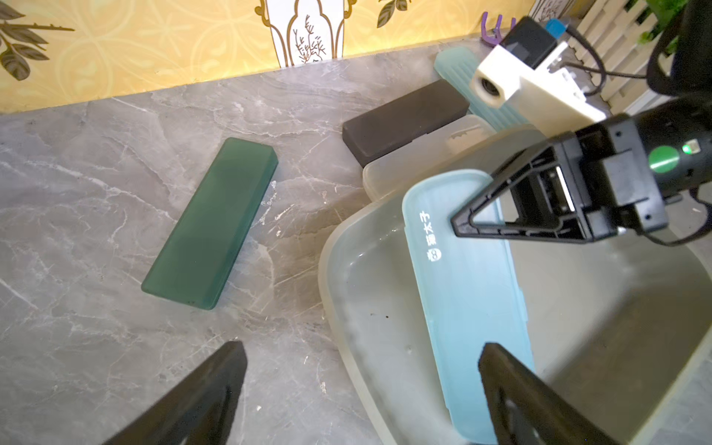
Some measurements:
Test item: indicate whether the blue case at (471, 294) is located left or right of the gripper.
Right
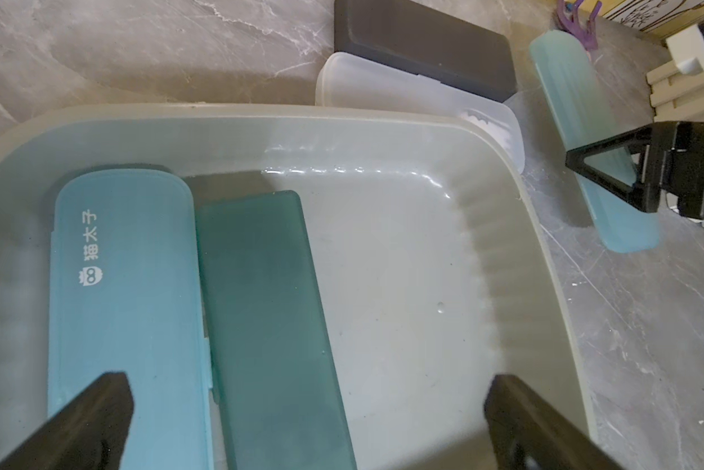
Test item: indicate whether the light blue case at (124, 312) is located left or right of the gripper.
Left
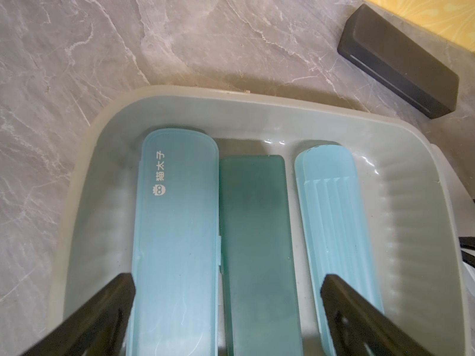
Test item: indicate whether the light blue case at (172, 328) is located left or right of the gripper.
Left
